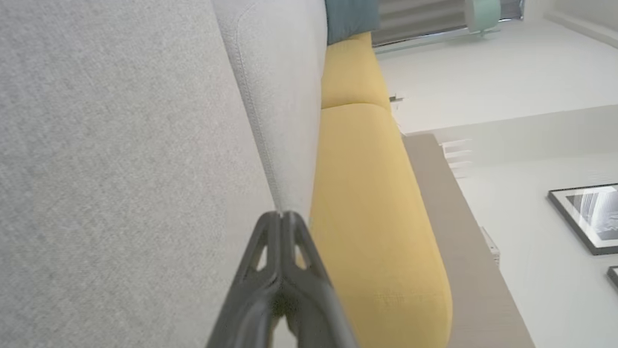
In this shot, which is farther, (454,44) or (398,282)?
(454,44)

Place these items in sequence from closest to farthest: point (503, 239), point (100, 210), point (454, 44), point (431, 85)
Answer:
point (100, 210) < point (503, 239) < point (431, 85) < point (454, 44)

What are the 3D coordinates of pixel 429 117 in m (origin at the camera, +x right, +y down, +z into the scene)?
(0.689, -0.322, 2.176)

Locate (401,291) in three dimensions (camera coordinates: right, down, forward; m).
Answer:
(0.205, 0.262, 0.812)

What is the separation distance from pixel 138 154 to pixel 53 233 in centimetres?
7.1

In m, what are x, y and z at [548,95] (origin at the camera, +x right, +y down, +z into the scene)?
(1.346, -0.442, 2.153)

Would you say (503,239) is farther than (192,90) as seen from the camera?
Yes

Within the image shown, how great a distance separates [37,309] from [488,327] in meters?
1.116

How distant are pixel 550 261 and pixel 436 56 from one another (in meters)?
2.045

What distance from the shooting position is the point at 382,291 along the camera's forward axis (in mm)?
815

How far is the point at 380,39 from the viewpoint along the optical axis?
3.655 metres

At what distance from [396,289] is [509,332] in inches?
16.18

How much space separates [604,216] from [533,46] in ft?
5.816

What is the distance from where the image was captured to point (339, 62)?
7.536 feet

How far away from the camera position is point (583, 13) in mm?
3067

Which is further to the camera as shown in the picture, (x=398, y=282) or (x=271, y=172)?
(x=398, y=282)

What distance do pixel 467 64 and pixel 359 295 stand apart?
8.244 feet

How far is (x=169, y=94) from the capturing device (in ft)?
0.806

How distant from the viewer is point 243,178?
14.49 inches

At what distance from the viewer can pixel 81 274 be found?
0.504 feet

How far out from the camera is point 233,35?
23.20 inches

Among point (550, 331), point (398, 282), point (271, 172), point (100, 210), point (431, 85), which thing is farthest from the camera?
point (431, 85)

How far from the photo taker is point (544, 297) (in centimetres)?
135.9
